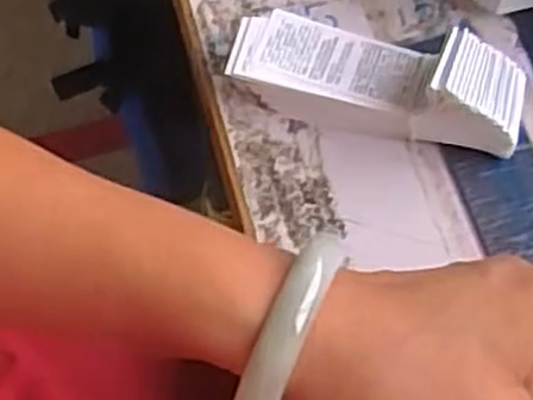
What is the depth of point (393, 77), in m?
0.35
